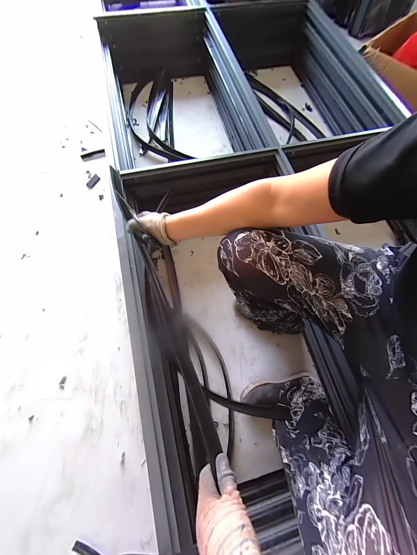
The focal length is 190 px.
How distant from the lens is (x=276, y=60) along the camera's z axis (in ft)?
4.004

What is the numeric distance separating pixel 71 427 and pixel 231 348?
21.84 inches

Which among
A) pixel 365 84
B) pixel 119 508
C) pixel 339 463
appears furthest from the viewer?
pixel 365 84

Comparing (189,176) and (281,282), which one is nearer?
(281,282)

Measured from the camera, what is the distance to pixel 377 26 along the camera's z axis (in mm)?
1379

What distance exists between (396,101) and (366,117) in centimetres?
16.0

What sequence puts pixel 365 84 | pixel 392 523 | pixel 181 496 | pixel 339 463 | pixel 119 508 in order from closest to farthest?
pixel 392 523, pixel 339 463, pixel 181 496, pixel 119 508, pixel 365 84

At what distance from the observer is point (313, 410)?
0.464m

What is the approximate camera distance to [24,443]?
1.849 ft

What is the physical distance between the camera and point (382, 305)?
0.347 metres

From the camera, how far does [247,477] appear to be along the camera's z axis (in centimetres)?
55.0

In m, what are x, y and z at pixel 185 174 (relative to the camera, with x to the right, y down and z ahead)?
(-0.083, -0.370, 0.674)

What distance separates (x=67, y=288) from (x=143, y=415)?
565 mm

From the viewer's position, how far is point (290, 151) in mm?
699

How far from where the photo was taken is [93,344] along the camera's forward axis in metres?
0.667

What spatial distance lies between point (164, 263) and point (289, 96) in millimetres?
1311

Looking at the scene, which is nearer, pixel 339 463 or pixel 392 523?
pixel 392 523

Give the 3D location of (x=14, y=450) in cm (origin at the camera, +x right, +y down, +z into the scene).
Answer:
(-57.6, 51.2, 55.6)

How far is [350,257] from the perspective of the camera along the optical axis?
13.77 inches

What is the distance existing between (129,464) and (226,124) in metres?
1.487

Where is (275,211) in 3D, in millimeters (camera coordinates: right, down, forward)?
(107, -105, 299)

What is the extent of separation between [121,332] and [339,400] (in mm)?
762

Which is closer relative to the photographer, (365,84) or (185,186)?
(185,186)
